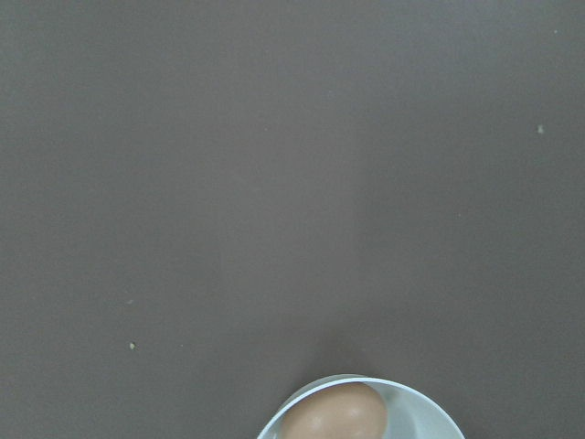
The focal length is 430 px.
The camera's distance to the spot at pixel (406,368) comes out to 0.260 m.
Seen from the camera, the spot at pixel (99,177) lies at a depth of 0.254 m.
The distance of the spot at pixel (88,118) from the spot at pixel (97,20) is about 0.061 m.
The camera sees the spot at pixel (97,20) at a depth of 0.260 m.
